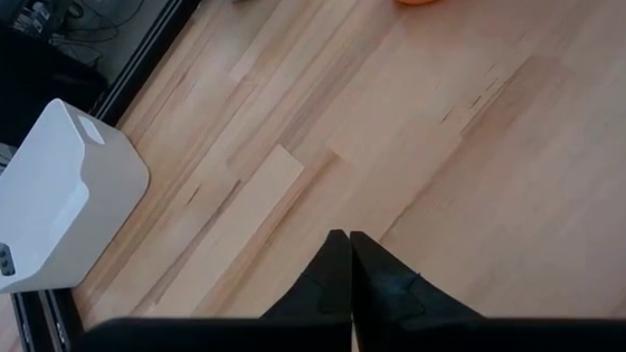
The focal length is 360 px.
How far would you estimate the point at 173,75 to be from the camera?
0.462 m

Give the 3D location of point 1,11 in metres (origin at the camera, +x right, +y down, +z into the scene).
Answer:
(-1.872, -0.988, 2.232)

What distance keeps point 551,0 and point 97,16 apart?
327.7cm

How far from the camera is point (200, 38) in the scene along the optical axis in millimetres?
454

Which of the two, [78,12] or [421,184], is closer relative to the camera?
[421,184]

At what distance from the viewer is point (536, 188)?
0.224 metres

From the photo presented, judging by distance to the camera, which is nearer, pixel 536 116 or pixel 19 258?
pixel 536 116

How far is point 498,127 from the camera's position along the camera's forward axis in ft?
0.806

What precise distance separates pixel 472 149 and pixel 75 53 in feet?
10.588

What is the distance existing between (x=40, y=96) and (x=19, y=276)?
2.213 m

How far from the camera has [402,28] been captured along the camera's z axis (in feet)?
1.008

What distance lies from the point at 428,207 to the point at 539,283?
8.1 centimetres

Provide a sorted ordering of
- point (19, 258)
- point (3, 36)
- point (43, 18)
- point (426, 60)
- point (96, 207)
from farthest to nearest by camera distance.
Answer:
point (43, 18), point (3, 36), point (19, 258), point (96, 207), point (426, 60)

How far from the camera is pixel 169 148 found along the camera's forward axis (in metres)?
0.425

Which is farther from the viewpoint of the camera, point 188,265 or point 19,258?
point 19,258

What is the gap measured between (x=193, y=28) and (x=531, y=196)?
1.402ft

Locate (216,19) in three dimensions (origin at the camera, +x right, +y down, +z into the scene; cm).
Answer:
(-11.8, -19.1, 44.8)

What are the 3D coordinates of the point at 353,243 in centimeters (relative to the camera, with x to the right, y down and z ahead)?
(1.1, 1.8, 9.5)

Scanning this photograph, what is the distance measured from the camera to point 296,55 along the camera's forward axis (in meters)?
0.361

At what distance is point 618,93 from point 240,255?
0.301 meters

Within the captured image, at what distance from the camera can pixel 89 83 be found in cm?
228.9

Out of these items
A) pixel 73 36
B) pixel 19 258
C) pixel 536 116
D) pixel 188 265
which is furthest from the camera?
pixel 73 36

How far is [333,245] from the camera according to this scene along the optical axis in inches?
3.67
